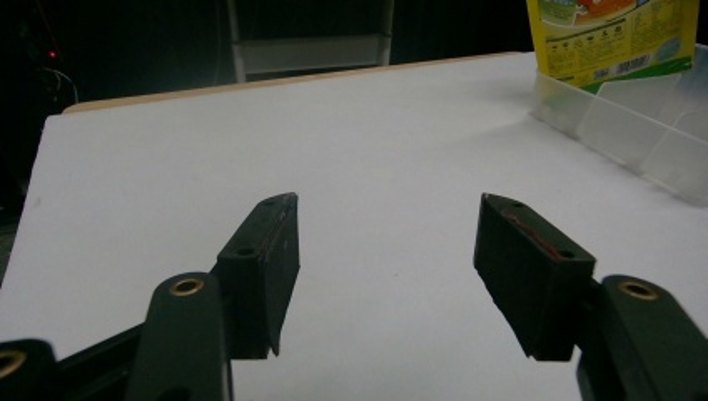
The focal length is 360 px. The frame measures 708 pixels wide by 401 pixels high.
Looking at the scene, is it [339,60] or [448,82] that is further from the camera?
[339,60]

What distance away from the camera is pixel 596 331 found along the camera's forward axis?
0.066 meters

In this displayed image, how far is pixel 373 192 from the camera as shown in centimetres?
30.4

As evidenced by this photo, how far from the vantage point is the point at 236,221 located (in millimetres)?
267

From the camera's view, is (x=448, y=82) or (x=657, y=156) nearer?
(x=657, y=156)

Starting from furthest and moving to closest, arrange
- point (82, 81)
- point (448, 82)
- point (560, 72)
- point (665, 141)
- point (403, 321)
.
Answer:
point (82, 81) > point (448, 82) > point (560, 72) > point (665, 141) > point (403, 321)

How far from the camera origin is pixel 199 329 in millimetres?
57

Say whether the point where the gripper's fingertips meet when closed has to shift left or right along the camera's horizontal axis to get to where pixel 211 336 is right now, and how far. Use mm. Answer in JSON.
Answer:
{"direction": "left", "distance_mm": 32}

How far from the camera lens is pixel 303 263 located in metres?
0.239

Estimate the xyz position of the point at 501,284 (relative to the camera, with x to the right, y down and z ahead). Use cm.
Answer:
(3.7, 2.1, 9.0)

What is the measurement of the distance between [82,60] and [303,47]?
935 mm

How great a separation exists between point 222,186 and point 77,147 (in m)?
0.158

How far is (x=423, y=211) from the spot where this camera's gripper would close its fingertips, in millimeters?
180

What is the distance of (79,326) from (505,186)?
32.0 cm

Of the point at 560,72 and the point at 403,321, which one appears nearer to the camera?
the point at 403,321

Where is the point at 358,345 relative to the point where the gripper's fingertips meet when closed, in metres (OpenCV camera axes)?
(-0.008, 0.070, 0.082)

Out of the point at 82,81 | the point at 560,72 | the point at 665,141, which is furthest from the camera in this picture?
the point at 82,81

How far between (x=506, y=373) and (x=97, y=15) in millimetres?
1873

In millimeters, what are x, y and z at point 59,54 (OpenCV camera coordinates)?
(-1198, -595, 1460)

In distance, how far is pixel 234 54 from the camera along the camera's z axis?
5.260ft

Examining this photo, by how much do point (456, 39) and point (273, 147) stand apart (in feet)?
6.451

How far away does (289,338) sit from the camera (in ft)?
0.644

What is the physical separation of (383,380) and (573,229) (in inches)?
7.73

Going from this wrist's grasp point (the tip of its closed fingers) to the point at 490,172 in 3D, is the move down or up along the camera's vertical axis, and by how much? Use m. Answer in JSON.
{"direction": "up", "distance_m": 0.034}

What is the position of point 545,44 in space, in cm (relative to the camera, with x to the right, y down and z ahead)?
(21.3, -17.5, 40.2)

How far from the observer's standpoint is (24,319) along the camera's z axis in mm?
196

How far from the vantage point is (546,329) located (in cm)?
7.4
